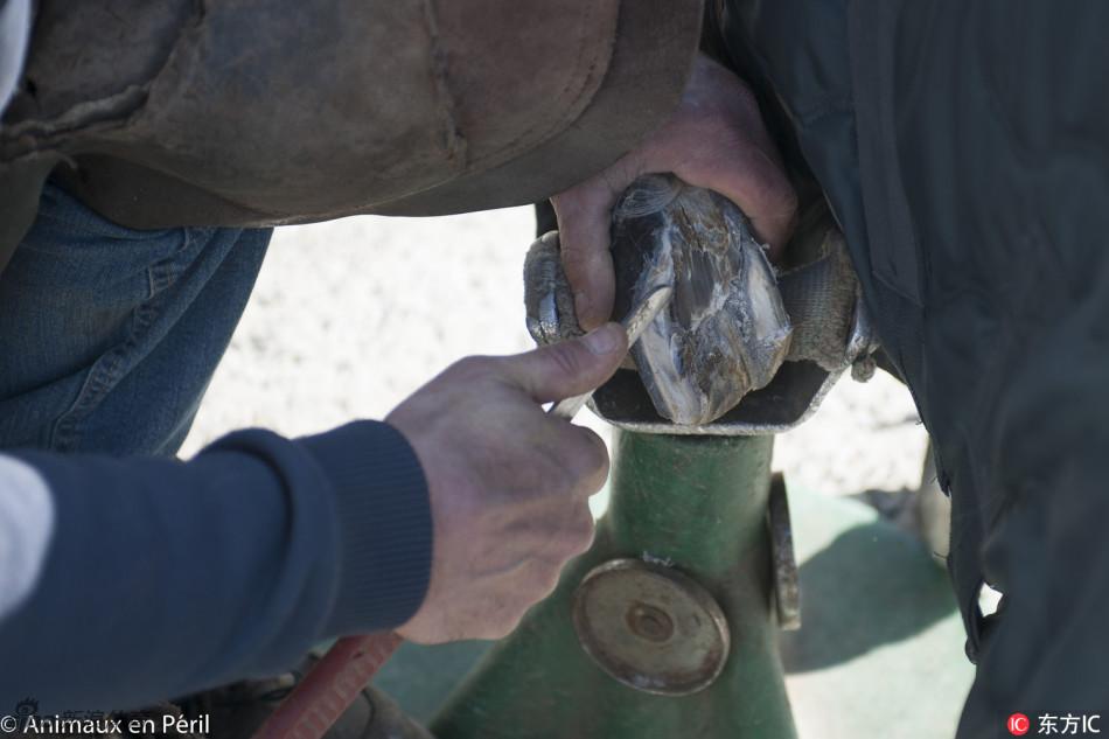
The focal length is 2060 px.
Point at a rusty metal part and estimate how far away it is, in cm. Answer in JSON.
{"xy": [650, 627], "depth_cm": 86.9}
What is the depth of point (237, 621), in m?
0.593
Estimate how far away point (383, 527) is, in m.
0.617
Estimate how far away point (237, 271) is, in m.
0.805
